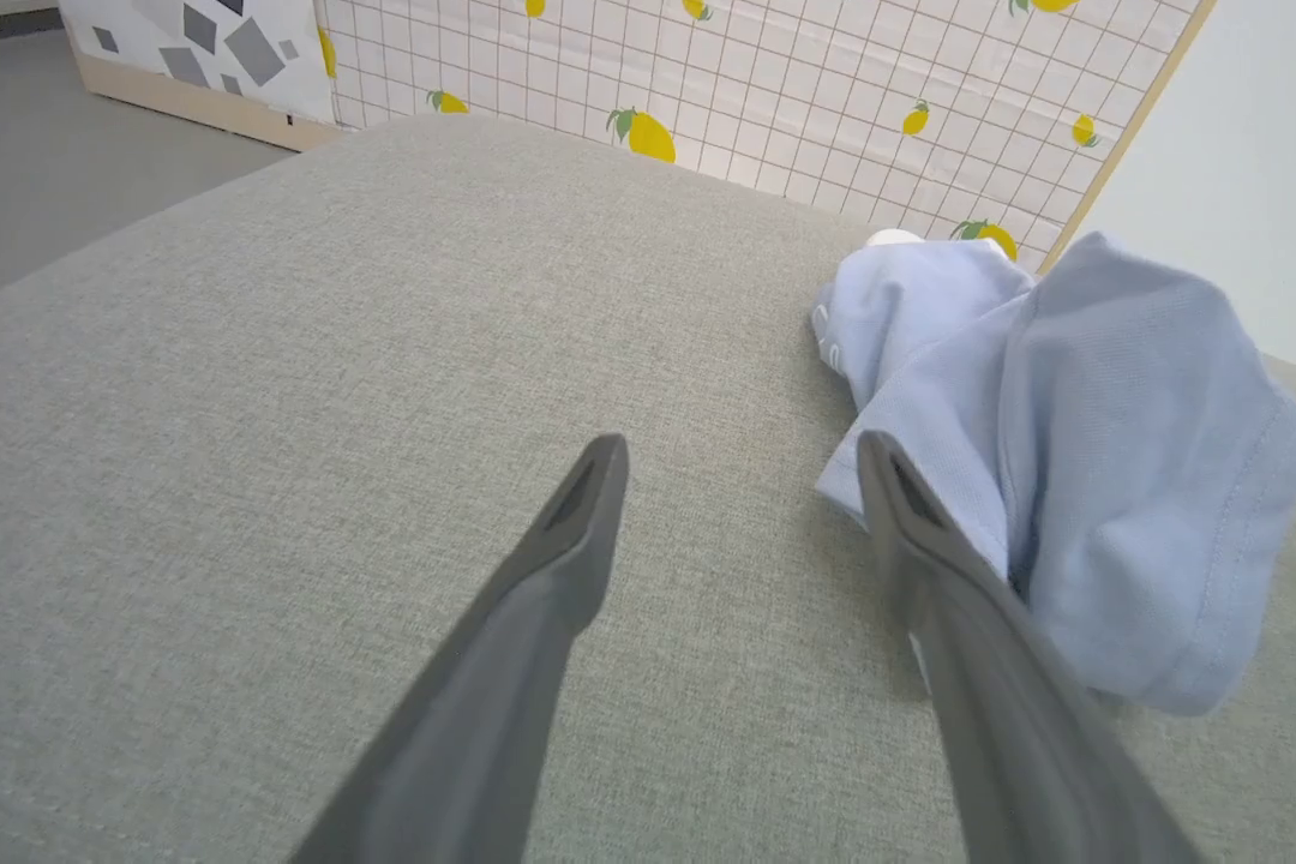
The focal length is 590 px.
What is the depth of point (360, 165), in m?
0.36
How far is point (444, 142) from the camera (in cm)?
40.7
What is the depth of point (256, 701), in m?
0.15
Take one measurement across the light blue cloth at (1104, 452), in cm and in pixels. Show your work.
True size ≈ 17.9 cm
Edges: (843, 263), (1270, 573)
Size in the image = √((1270 - 843)² + (573 - 263)²) = 528 px
